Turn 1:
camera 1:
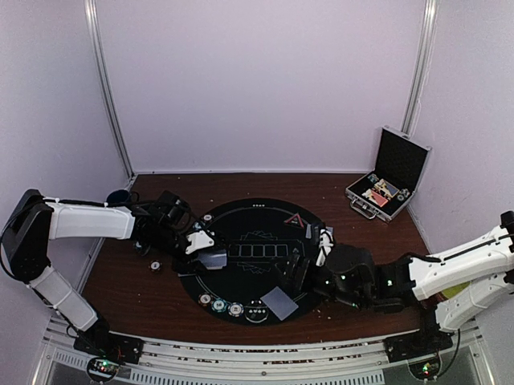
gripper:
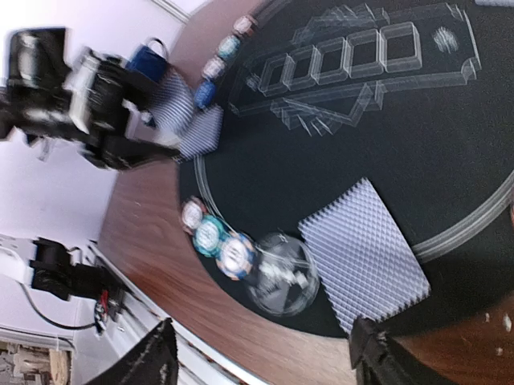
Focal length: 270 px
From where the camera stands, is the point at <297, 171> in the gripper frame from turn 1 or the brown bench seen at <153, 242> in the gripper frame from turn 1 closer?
the point at <297, 171> in the gripper frame from turn 1
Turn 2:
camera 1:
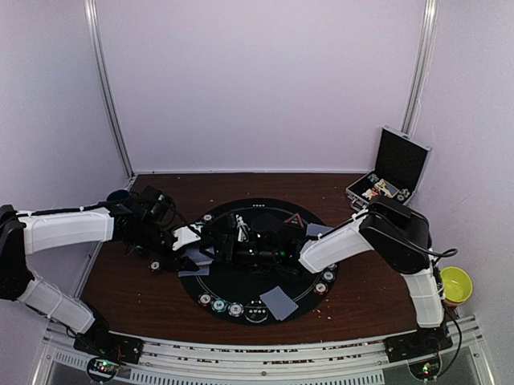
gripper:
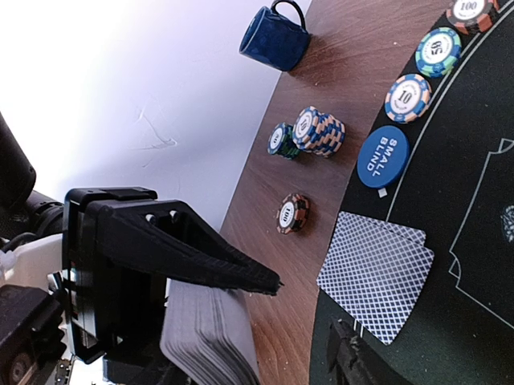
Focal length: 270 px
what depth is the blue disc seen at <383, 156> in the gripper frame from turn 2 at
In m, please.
0.183 meters
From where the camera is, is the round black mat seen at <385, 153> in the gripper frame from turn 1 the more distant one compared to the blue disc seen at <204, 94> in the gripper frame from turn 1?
no
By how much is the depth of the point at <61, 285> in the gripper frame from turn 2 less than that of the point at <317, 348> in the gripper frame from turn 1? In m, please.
0.056 meters
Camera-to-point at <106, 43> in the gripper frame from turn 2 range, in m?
0.403 meters
